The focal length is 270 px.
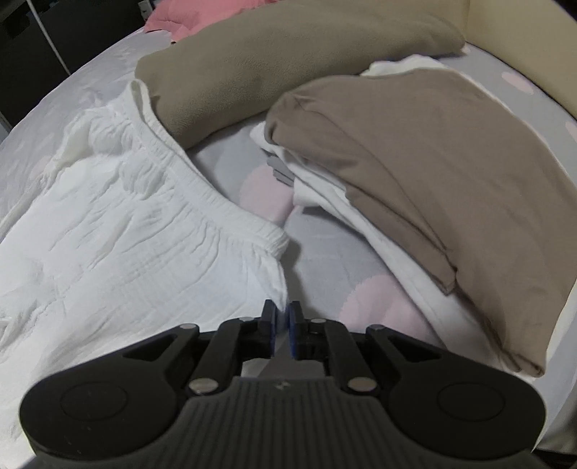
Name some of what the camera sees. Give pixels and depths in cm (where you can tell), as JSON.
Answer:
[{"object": "pink pillow", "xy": [188, 14]}, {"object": "bed sheet", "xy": [324, 260], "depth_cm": 19.4}, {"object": "olive pillow", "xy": [288, 54], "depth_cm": 24.2}]

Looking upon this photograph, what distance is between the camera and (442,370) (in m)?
0.057

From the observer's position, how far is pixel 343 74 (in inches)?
10.17

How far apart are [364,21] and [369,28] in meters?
0.023

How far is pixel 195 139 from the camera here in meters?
0.251

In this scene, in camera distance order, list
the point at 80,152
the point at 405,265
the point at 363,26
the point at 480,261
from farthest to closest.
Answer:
the point at 80,152
the point at 363,26
the point at 405,265
the point at 480,261

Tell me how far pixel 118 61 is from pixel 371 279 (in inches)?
34.77

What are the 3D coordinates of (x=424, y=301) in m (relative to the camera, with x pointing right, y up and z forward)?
(0.081, -0.032, 0.138)

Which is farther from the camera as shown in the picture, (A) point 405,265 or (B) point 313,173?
(B) point 313,173

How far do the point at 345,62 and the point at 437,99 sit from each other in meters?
0.124

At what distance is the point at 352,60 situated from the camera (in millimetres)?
250

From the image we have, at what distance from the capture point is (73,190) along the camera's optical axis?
28.3 centimetres

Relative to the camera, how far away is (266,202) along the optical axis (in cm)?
22.5

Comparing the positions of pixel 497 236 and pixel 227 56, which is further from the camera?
pixel 227 56

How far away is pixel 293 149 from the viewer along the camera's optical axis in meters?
0.170

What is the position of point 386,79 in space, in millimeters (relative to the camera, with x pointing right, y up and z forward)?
(94, 151, 203)

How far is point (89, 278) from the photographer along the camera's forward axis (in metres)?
0.211

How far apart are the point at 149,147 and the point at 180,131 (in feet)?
0.124
